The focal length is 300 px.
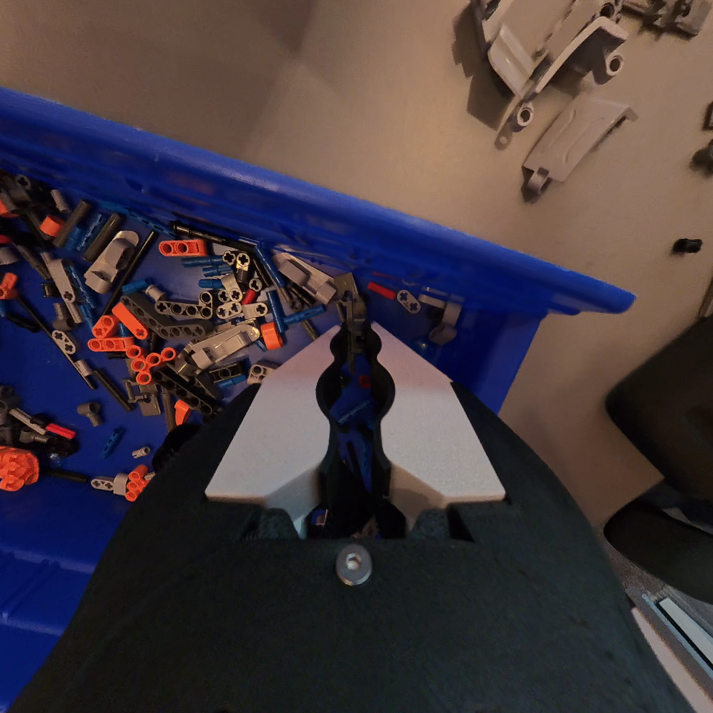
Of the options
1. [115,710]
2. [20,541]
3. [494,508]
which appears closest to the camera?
[115,710]

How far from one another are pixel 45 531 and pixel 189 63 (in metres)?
0.260

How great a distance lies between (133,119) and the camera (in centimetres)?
14.9

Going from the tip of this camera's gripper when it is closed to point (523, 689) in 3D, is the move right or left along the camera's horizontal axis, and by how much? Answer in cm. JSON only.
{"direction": "right", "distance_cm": 2.1}

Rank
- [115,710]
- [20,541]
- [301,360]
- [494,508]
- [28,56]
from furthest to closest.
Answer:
[20,541] > [28,56] > [301,360] > [494,508] > [115,710]

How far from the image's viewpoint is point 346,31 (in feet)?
0.456

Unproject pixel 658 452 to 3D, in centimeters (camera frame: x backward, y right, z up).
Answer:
(-18.2, 18.4, -5.8)

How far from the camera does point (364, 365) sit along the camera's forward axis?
0.180 m

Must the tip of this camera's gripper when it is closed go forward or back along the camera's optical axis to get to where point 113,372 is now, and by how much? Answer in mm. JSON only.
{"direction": "forward", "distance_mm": 31}

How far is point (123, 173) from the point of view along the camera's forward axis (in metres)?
0.084

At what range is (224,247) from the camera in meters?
0.162

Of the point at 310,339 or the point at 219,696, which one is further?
the point at 310,339

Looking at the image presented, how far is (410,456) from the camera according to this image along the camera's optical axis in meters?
0.072

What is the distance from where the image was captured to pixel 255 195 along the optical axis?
7.1cm

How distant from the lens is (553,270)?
7.0 cm

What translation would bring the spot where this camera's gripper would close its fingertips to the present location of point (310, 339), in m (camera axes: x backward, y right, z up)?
(-0.024, -0.027, -0.006)

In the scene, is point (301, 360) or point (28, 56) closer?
point (301, 360)

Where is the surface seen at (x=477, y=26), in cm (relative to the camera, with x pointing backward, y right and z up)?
(-13.2, 5.3, 14.5)

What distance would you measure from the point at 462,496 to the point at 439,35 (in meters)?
0.195

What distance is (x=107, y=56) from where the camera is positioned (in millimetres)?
142

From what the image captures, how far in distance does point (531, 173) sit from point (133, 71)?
203 millimetres

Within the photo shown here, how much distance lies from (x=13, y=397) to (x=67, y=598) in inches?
4.83

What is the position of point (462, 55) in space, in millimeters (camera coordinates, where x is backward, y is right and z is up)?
(-141, 50, 142)

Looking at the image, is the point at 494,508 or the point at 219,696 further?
the point at 494,508

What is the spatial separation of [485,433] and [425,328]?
0.340 ft

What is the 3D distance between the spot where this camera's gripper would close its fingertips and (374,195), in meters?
0.071

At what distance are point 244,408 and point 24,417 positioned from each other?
20.2cm
